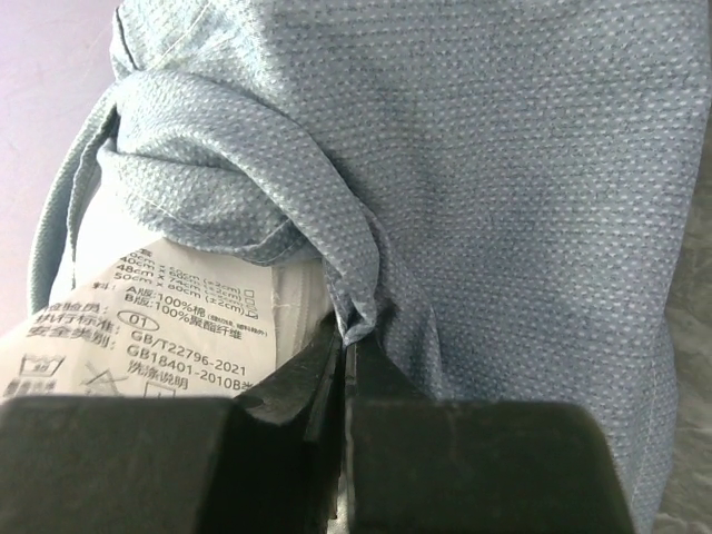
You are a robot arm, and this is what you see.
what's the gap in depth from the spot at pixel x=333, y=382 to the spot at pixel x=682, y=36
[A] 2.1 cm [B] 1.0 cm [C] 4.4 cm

A

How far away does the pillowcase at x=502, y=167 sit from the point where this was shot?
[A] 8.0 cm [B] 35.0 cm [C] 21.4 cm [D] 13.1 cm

D

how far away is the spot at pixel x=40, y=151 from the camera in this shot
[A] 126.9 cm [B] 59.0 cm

B

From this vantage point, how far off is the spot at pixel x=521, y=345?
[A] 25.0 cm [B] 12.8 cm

B

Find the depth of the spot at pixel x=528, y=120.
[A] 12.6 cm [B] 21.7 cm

A

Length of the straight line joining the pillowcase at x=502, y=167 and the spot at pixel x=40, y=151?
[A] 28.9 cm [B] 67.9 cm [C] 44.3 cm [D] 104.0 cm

B

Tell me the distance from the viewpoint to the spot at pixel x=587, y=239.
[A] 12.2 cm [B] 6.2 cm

A

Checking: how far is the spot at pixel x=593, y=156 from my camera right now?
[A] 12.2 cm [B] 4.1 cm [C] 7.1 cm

A

